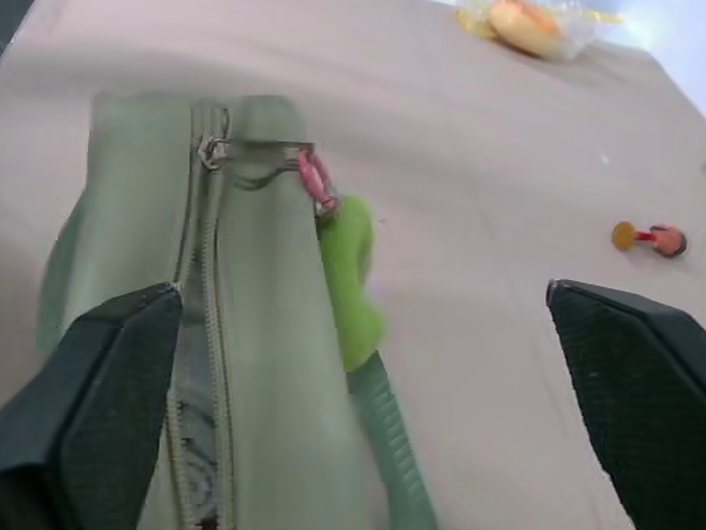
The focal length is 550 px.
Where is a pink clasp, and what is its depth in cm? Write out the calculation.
Pixel: (313, 175)
Edge pixels: (302, 150), (330, 211)
Size in pixels = √((330 - 302)² + (211 - 150)²) = 67 px
Physical size ≈ 2.2 cm
Depth = focal length · physical size / size in pixels = 550 · 2.2 / 67 = 18.1 cm
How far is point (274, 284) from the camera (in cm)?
15.7
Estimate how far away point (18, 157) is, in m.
0.355
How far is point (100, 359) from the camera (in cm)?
6.9
